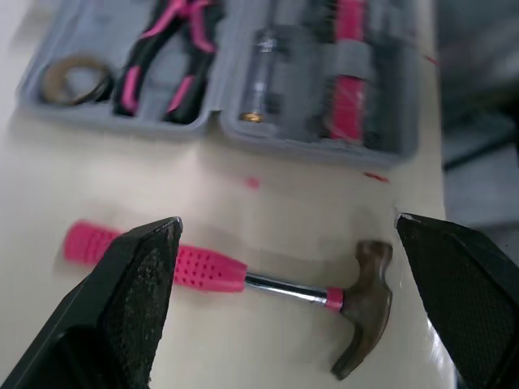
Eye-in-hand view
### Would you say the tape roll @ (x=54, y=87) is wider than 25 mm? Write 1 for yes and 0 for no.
1

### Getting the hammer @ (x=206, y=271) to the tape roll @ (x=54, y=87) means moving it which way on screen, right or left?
Left

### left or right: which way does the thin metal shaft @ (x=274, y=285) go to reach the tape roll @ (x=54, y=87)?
Left

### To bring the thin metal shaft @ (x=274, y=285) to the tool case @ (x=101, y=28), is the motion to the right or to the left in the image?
Left

